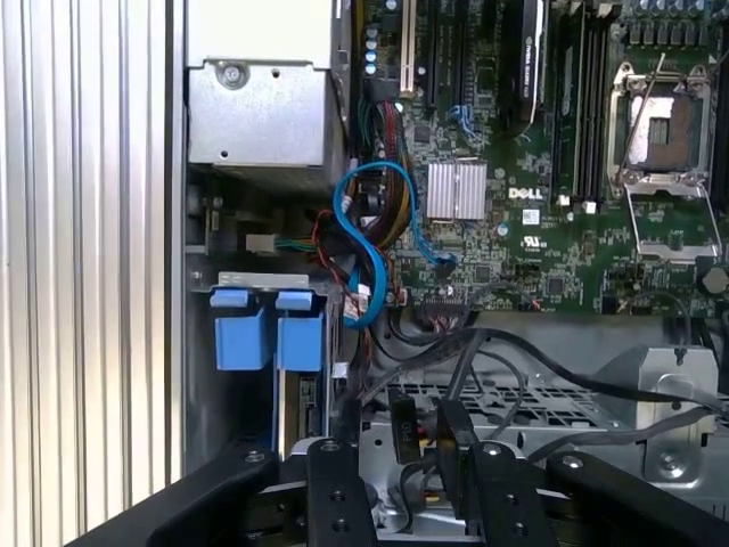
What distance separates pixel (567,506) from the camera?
Around 10.3 centimetres.
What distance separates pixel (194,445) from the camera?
Around 23.9 centimetres.
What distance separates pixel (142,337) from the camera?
Around 38.4 centimetres.
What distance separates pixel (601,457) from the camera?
Around 27.8 centimetres.
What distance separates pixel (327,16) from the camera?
Around 20.0 centimetres.
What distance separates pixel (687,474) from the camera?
Around 27.8 centimetres.
